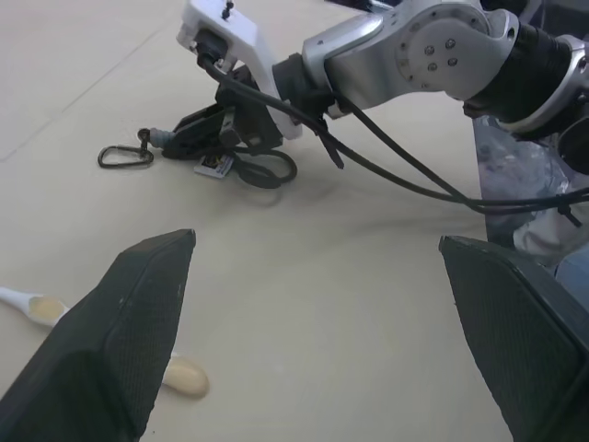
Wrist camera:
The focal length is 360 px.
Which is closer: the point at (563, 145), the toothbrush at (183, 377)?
toothbrush at (183, 377)
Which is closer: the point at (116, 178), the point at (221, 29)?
point at (221, 29)
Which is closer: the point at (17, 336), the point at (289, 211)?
point at (17, 336)
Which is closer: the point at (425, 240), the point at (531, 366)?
point at (531, 366)
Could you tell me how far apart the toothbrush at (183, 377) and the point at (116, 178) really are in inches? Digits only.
7.0
